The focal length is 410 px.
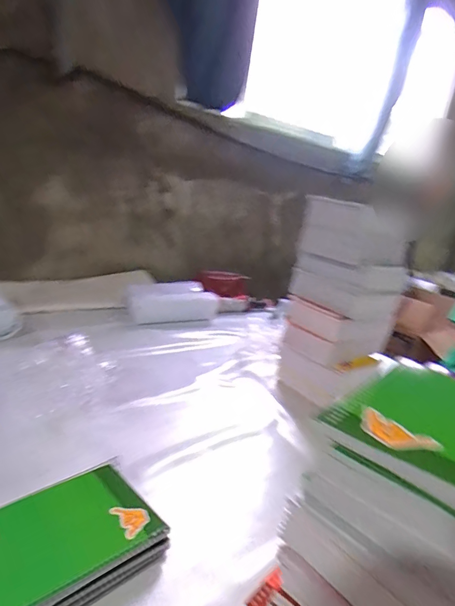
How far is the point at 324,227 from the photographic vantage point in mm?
868

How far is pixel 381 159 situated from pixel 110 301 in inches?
58.51

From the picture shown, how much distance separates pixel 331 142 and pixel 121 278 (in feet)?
4.66

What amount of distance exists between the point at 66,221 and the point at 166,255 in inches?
19.88

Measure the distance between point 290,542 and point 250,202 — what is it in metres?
1.71

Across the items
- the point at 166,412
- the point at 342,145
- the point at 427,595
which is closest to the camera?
the point at 427,595

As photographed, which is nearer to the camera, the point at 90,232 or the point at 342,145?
the point at 90,232

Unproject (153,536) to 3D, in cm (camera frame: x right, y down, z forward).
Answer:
(-9.0, 28.3, 49.9)

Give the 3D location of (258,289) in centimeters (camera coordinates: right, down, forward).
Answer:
(16.9, -7.4, 222.2)

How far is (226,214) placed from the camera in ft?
6.14

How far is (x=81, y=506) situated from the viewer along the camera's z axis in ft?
1.78

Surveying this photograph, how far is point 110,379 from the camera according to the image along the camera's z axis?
77.5 cm

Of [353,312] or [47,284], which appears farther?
[47,284]

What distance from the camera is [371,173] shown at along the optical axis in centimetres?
200.3

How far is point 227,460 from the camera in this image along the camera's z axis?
2.396 feet

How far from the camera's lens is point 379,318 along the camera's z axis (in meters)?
0.91

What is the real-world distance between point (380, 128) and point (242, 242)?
965 mm

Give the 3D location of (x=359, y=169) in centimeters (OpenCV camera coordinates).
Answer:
(66.3, -67.1, 206.2)

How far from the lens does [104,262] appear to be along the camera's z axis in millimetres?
1601

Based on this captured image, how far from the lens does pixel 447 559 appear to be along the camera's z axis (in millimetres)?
258

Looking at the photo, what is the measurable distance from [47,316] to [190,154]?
0.79 m

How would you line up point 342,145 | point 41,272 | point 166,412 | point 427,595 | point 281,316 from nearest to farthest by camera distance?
point 427,595 → point 166,412 → point 281,316 → point 41,272 → point 342,145

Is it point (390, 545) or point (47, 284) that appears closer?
point (390, 545)
